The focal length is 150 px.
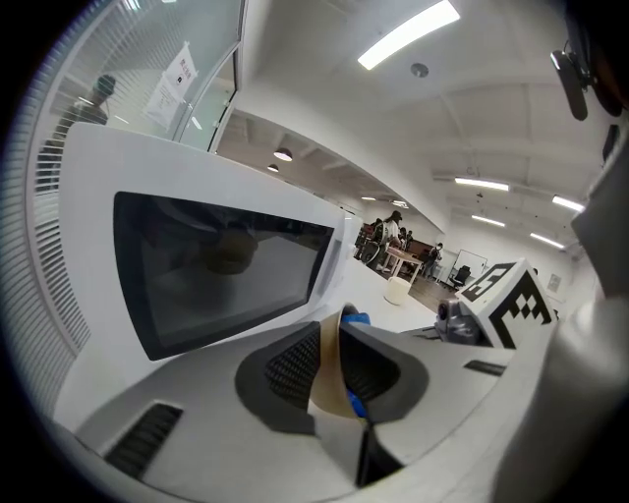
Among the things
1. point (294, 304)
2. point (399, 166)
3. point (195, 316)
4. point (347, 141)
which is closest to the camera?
point (195, 316)

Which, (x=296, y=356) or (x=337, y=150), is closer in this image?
(x=296, y=356)

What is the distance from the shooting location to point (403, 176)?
3081mm

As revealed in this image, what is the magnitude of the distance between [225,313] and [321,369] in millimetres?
127

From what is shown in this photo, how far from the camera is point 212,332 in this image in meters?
0.139

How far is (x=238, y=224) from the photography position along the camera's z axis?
0.126m

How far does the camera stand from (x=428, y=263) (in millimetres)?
3883

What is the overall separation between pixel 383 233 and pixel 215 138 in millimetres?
3132

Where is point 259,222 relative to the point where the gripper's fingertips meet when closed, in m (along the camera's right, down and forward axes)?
(-0.070, -0.080, 0.034)

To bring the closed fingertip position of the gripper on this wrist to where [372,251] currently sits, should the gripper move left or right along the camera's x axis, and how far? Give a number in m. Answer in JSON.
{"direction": "right", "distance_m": 0.934}

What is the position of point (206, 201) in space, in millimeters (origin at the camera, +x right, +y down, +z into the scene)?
(-88, -36, 95)

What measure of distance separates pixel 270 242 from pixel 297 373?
0.439ft

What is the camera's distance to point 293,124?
2.051m

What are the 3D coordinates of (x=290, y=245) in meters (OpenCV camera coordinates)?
(-0.041, -0.005, 0.197)

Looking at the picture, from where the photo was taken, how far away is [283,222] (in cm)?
16.9

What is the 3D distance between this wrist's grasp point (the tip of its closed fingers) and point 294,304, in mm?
174

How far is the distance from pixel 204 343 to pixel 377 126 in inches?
141.95

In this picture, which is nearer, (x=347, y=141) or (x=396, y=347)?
(x=396, y=347)

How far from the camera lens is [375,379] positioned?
2.41 inches

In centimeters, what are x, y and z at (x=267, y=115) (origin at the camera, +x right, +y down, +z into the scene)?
(-84.3, -212.6, 180.7)

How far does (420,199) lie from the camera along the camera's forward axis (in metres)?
3.503

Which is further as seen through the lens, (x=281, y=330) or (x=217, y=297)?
(x=217, y=297)

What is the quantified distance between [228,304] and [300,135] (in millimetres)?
2908

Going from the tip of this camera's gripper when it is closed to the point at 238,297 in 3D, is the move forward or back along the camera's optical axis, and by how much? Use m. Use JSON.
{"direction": "forward", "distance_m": 0.049}

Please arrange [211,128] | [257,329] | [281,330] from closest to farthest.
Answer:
1. [281,330]
2. [257,329]
3. [211,128]

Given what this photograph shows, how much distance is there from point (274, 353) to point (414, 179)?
14.105 ft

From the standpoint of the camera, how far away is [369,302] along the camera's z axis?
0.497m
